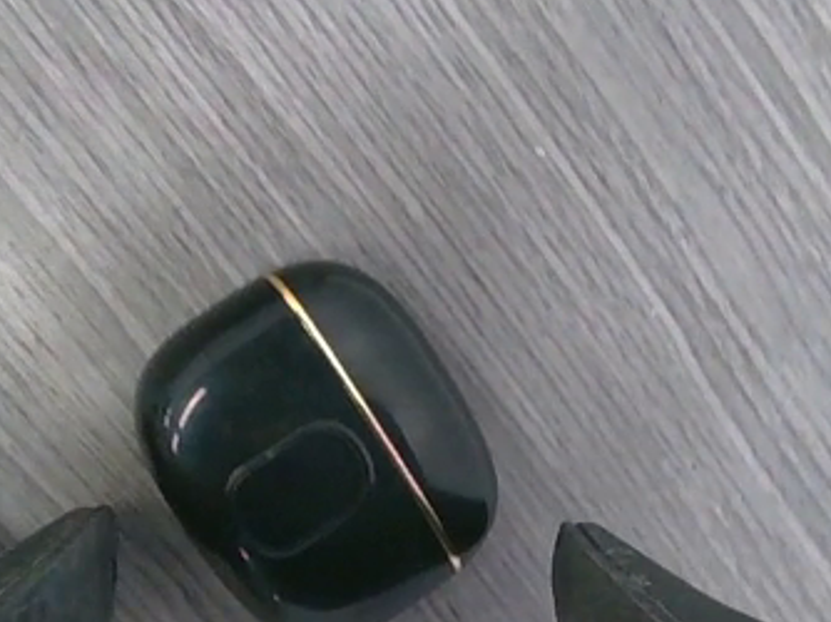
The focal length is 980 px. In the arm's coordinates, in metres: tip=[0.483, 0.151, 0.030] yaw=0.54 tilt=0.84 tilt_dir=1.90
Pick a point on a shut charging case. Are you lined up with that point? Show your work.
Shut charging case: pixel (314, 449)
Where the gripper would land if lowered straight down: (328, 544)
Offset right in the image ≈ -0.005 m
Offset up in the image ≈ 0.016 m
Image right, in the arm's axes = (cos(yaw), sin(yaw)) = (cos(0.54), sin(0.54)) = (0.858, 0.514)
Image up, in the arm's axes = (-sin(yaw), cos(yaw)) = (-0.514, 0.858)
Move = offset right * image right + offset up * image up = -0.005 * (0.858, 0.514) + 0.016 * (-0.514, 0.858) = (-0.013, 0.011) m
Goal = tip + move = (0.483, 0.151) + (-0.013, 0.011) = (0.470, 0.162) m
Length of the move = sqrt((-0.013)^2 + 0.011^2) = 0.017 m
Lined up (within 0.02 m)? 0.017 < 0.02, so yes
